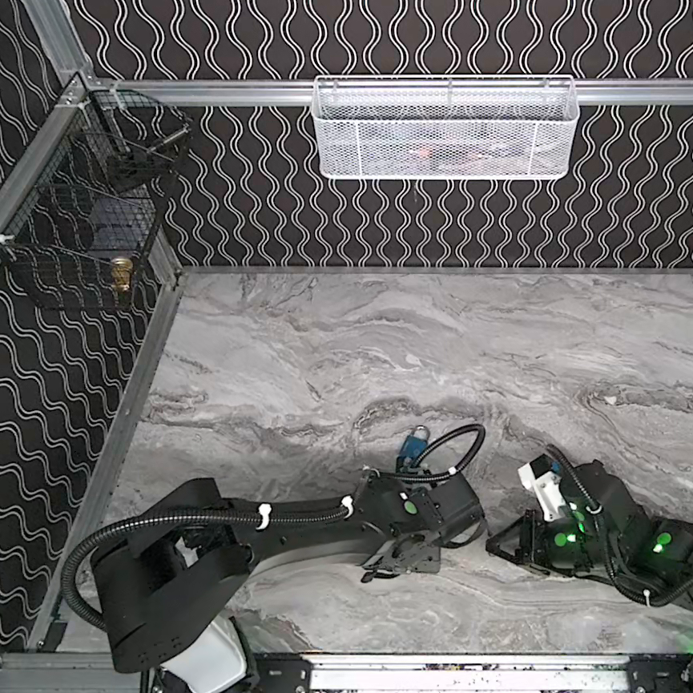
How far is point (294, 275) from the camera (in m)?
1.221
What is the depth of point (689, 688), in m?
0.748
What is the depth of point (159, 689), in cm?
75.6
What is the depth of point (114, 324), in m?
1.062
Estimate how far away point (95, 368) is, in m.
1.004
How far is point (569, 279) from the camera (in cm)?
121.9
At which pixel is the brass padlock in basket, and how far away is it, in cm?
(122, 266), 82.8 cm
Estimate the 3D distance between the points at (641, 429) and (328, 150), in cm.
67.4
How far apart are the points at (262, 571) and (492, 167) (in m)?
0.667
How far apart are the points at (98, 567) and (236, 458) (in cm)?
49.8
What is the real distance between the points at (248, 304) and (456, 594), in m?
0.667
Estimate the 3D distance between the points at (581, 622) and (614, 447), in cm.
28.1
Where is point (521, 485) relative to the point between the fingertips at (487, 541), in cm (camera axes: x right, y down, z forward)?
4.3, -8.0, -1.3
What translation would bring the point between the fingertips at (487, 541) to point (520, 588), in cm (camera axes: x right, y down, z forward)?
5.0, 7.7, 3.2
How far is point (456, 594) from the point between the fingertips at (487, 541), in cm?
9.7
